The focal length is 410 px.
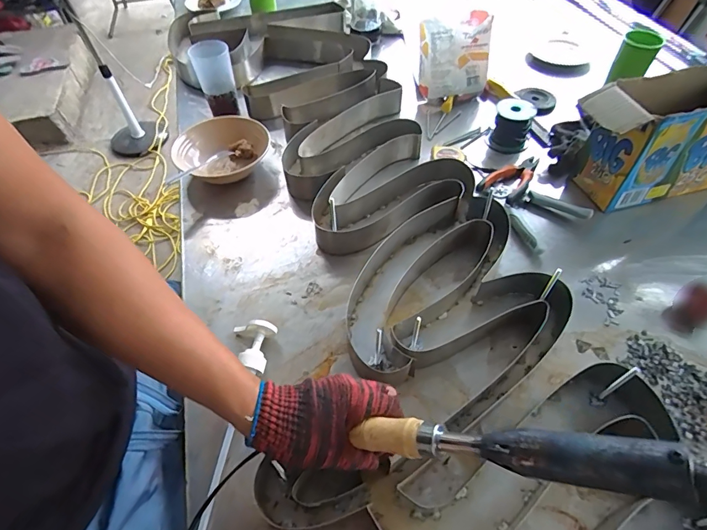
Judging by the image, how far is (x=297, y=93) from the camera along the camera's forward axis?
848mm

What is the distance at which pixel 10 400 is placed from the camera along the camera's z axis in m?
0.25

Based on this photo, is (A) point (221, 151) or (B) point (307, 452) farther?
(A) point (221, 151)

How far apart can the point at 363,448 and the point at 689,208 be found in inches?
27.75

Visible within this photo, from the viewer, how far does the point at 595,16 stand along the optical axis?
3.724 feet

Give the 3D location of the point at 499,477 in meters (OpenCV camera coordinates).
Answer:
(0.154, 0.226, 0.439)

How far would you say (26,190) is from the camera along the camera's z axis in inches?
12.15

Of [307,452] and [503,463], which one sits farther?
[307,452]

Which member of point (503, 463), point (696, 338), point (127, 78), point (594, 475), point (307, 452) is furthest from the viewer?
point (127, 78)

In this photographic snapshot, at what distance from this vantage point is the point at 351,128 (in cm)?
85.0

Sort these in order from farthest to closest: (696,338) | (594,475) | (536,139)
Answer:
(536,139) > (696,338) > (594,475)

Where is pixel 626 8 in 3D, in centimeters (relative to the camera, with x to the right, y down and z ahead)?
(69.9, -65.9, 106.0)

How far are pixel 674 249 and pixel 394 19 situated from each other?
0.88 m

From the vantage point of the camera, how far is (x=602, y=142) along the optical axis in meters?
0.64

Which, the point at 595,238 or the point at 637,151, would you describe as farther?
the point at 595,238

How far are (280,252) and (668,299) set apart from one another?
1.821 feet

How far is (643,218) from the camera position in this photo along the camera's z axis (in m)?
0.69

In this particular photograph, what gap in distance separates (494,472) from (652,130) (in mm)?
484

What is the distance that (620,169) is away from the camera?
621 millimetres

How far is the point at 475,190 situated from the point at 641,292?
27.9cm

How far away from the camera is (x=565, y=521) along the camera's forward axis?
41.4 cm

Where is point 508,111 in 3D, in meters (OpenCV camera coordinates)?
(0.283, -0.280, 0.755)

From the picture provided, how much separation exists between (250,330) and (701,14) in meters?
2.29
